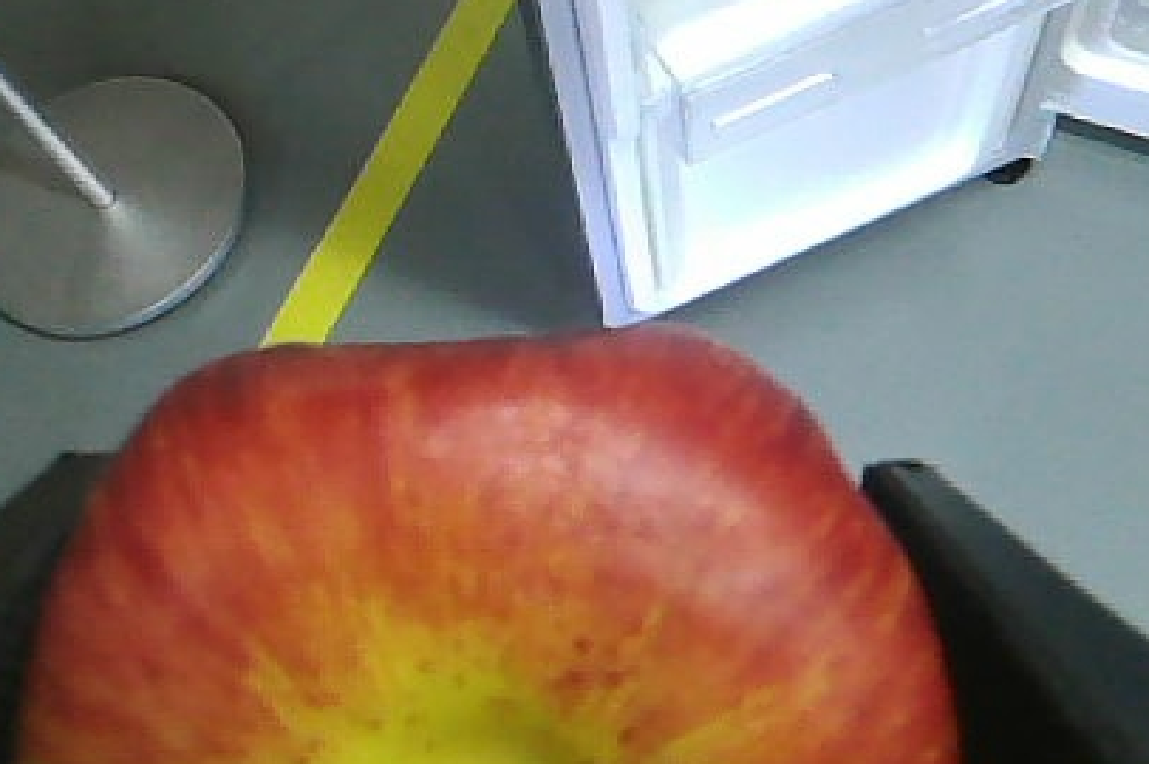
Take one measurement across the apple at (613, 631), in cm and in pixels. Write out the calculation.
Actual span: about 5.9 cm
Opposite edges: (41, 631), (932, 631)
Span in the image = 932 - 41 = 891 px
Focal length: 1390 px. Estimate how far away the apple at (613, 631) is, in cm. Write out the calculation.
Distance from the camera = focal length * actual span / span in the image = 1390 * 5.9 / 891 = 9.2 cm
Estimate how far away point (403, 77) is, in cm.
139.0
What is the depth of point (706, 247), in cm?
108.7
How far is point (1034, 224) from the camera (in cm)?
120.3
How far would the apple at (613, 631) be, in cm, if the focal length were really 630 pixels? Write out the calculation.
Distance from the camera = focal length * actual span / span in the image = 630 * 5.9 / 891 = 4.2 cm
